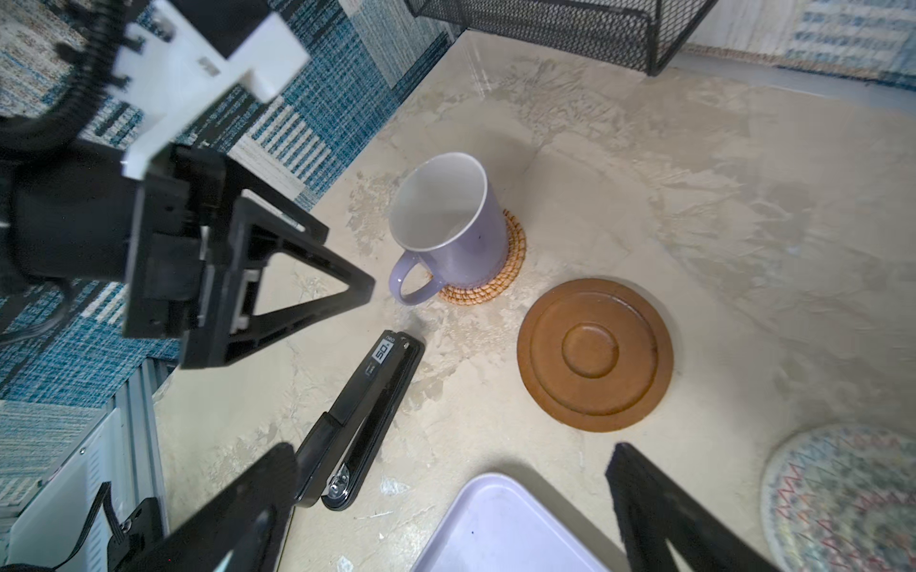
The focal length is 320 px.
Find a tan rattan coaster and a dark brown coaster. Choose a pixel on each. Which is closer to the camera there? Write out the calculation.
Tan rattan coaster: pixel (465, 296), depth ≈ 31.3 cm
Dark brown coaster: pixel (596, 354), depth ≈ 24.7 cm
Comparison: 24.7 < 31.3
Closer to the camera: dark brown coaster
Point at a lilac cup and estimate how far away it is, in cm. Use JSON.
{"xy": [463, 235], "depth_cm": 23.3}
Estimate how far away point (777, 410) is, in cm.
19.8
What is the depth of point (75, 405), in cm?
48.8
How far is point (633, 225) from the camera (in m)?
0.278
